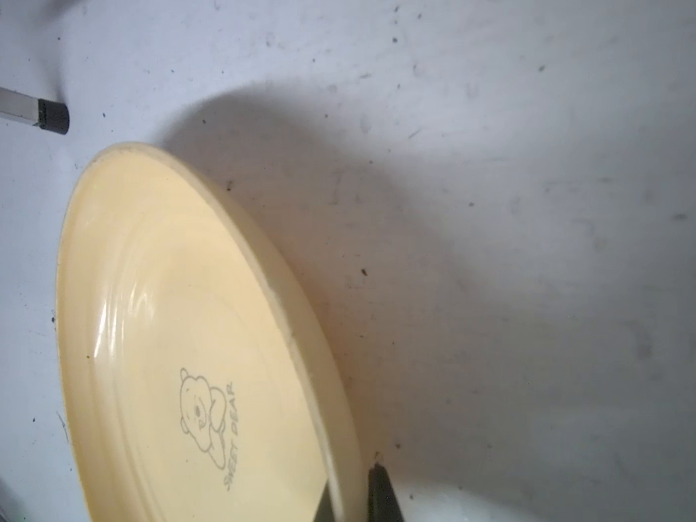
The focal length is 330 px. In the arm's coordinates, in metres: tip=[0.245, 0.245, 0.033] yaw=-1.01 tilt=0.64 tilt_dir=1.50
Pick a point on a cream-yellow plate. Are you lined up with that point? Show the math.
Cream-yellow plate: at (213, 434)
Where the gripper would land if lowered straight down: (382, 450)
Gap right in the image ≈ -0.072 m
Gap up in the image ≈ -0.009 m (as if seen from straight overhead; perspective puts the point's pixel above the landing spot)
Image right, in the arm's axes = (cos(yaw), sin(yaw)) = (cos(-1.01), sin(-1.01)) = (0.532, -0.847)
Image up, in the arm's axes = (-sin(yaw), cos(yaw)) = (0.847, 0.532)
Move = gap right × image right + gap up × image up = -0.072 × (0.532, -0.847) + (-0.009) × (0.847, 0.532) = (-0.046, 0.056) m
Goal = tip + move = (0.245, 0.245) + (-0.046, 0.056) = (0.199, 0.301) m
Distance to move = √((-0.046)² + 0.056²) = 0.072 m
Lined up (within 0.02 m)? 0.072 ≥ 0.02, so no
